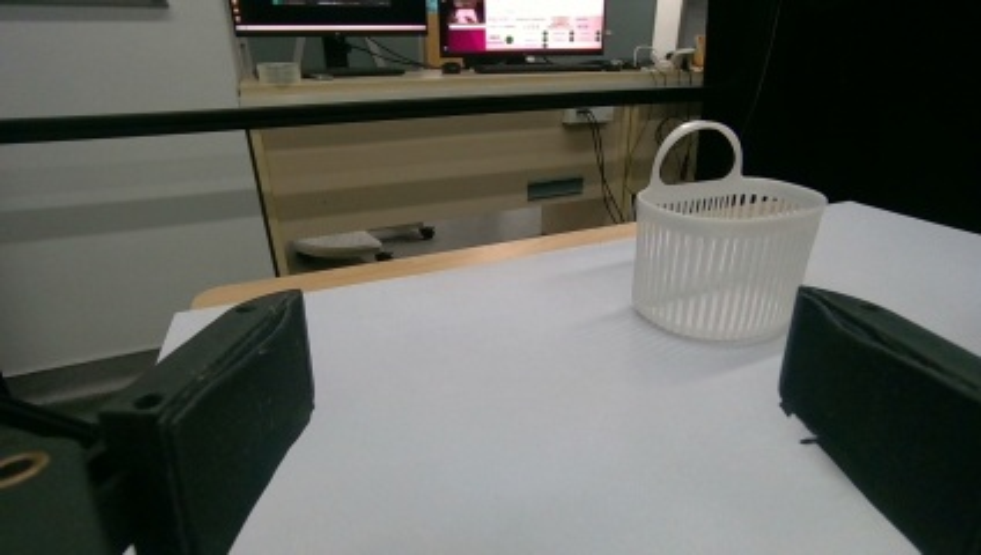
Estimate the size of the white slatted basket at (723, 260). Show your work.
Physical size ≈ 12.5 cm
Edges: (637, 209), (807, 264)
Size in the image = sqrt((807 - 637)^2 + (264 - 209)^2) = 179 px
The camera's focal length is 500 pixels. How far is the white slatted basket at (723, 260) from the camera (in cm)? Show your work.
Distance = focal length * physical size / size in the image = 500 * 12.5 / 179 = 34.9 cm
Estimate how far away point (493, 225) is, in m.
2.412
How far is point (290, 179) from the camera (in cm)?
136.6
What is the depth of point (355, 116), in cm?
107.7
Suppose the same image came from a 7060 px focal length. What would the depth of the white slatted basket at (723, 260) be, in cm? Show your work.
Distance = focal length * physical size / size in the image = 7060 * 12.5 / 179 = 493.0 cm
